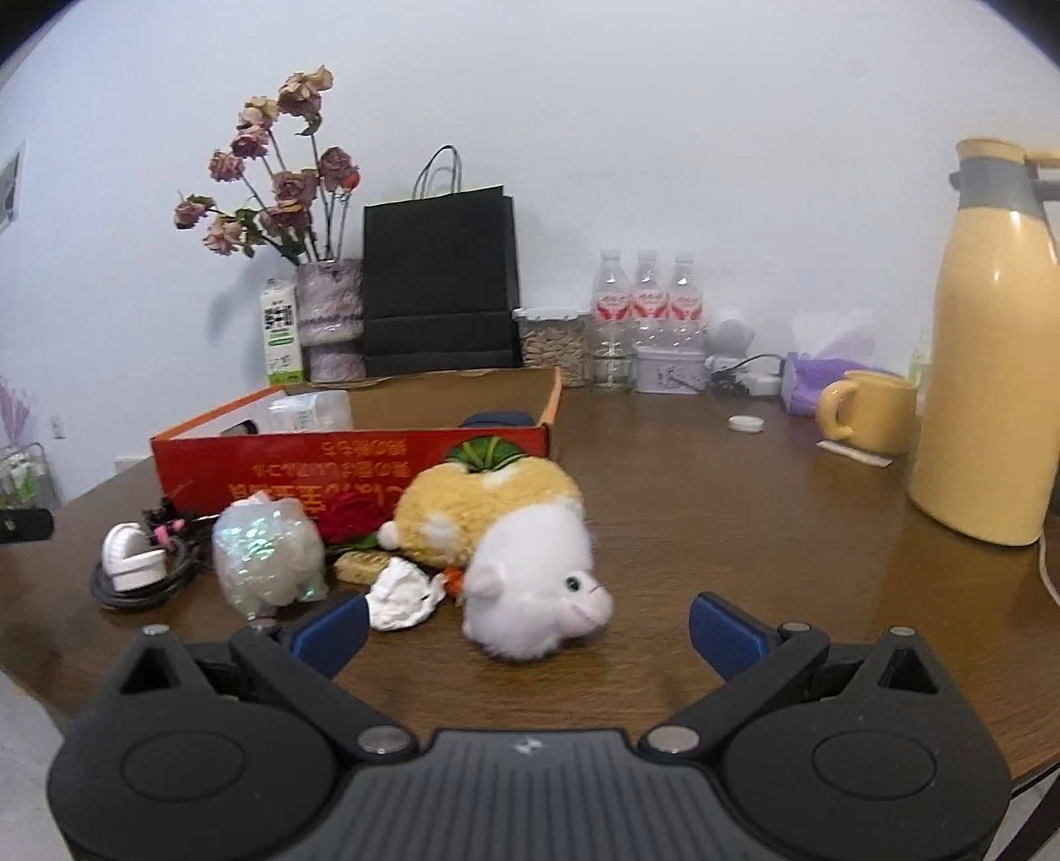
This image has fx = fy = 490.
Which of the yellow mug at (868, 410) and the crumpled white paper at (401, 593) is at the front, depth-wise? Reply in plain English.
In the comparison between the yellow mug at (868, 410) and the crumpled white paper at (401, 593), the closer to the camera is the crumpled white paper.
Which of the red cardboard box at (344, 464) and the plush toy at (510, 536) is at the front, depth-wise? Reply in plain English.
In the comparison between the red cardboard box at (344, 464) and the plush toy at (510, 536), the closer to the camera is the plush toy.
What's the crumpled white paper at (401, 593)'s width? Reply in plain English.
To grasp the crumpled white paper at (401, 593), the gripper must open about 32 mm.
